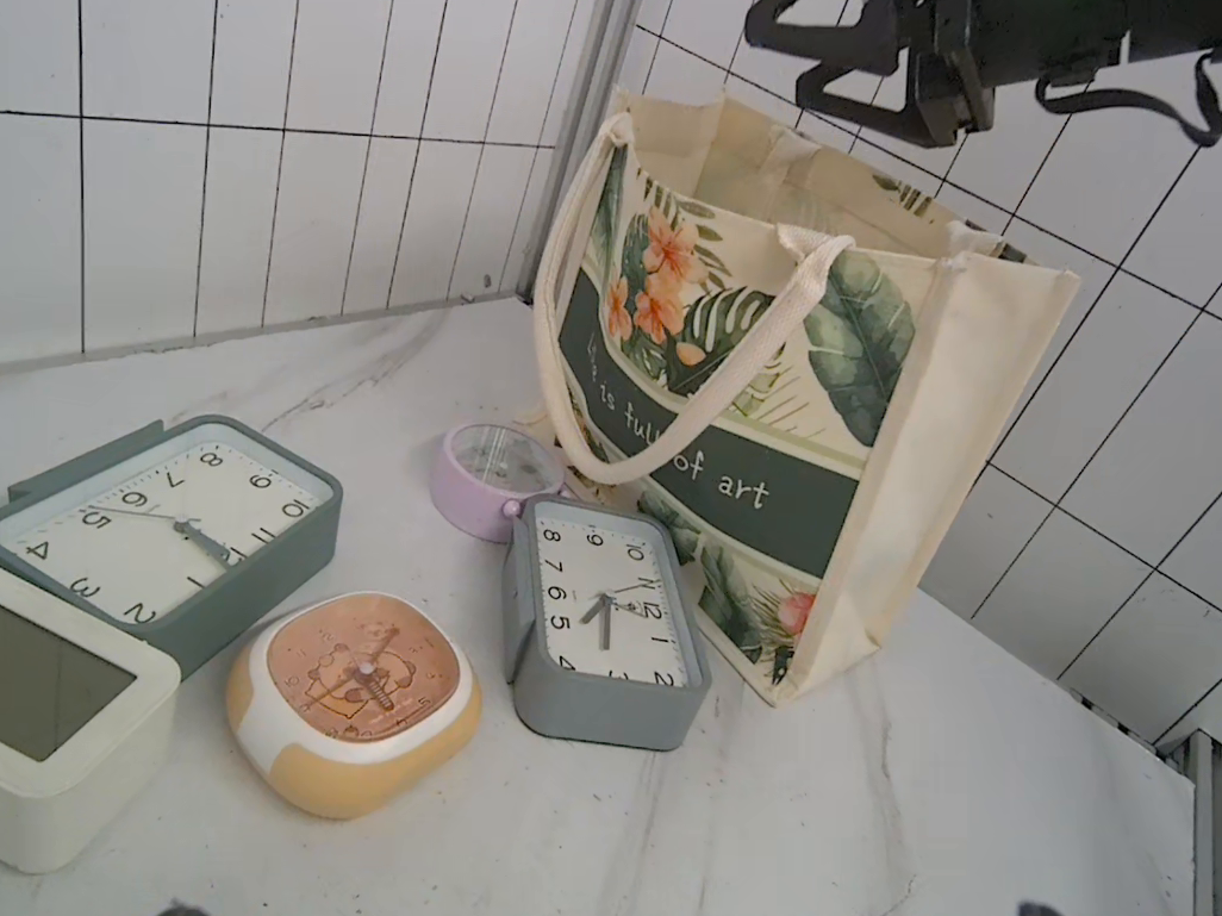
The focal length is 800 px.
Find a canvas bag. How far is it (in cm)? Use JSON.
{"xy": [804, 390], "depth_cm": 42.5}
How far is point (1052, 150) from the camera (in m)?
0.59
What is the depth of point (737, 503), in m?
0.47
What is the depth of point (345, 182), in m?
0.65
